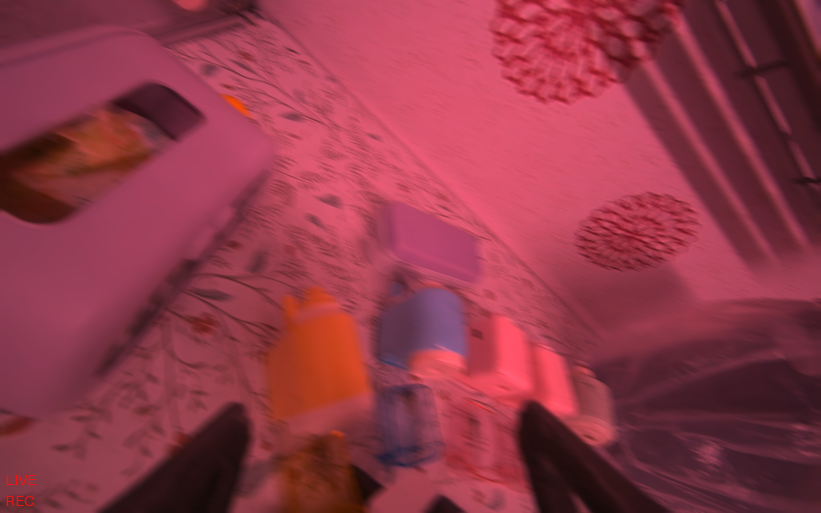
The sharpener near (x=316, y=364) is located 8.6 cm from the end effector's fingertips.
